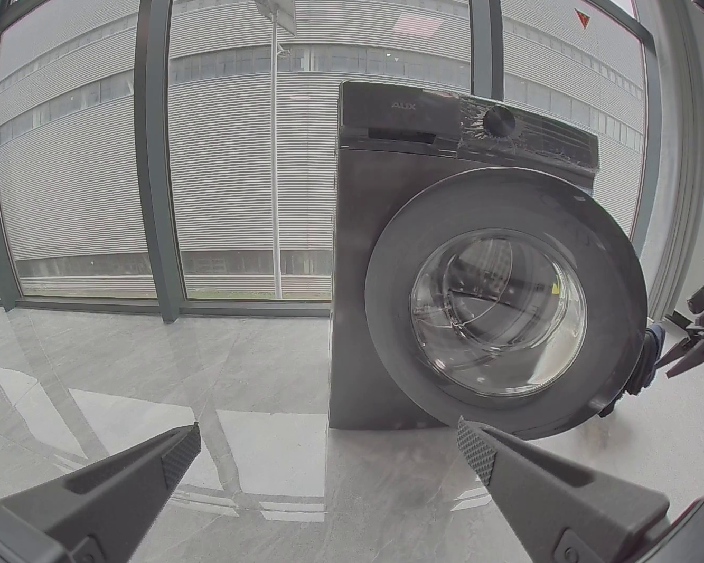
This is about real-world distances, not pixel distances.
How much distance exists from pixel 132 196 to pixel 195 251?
432 millimetres

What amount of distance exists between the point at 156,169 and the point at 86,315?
3.216 feet

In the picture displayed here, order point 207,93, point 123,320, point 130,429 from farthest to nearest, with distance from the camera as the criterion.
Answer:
1. point 123,320
2. point 207,93
3. point 130,429

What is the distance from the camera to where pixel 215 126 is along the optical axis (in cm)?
103.3

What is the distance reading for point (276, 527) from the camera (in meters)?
0.451

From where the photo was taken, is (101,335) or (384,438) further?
(101,335)

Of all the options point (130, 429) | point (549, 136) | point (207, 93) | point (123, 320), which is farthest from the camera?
point (123, 320)

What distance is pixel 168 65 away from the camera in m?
0.886

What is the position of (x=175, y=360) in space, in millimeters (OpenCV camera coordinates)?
(-700, 315, 934)

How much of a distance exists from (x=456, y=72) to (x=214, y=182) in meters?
1.223

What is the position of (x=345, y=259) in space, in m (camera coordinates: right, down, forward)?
(-0.012, -0.042, 0.531)

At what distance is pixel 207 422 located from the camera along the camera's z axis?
0.693 m

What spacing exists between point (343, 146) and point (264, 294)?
1042 millimetres

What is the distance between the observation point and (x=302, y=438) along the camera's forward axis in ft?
2.275

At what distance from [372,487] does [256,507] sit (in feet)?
0.912

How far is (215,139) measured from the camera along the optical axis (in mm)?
1054

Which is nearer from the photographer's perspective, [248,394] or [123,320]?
[248,394]

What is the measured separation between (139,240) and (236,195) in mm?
587

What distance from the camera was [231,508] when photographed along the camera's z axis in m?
0.470

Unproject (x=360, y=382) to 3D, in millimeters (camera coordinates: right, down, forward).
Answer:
(25, 248, 650)

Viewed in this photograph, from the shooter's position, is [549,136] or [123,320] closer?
[549,136]

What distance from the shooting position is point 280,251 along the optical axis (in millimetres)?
1278

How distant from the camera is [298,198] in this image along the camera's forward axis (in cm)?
119.8
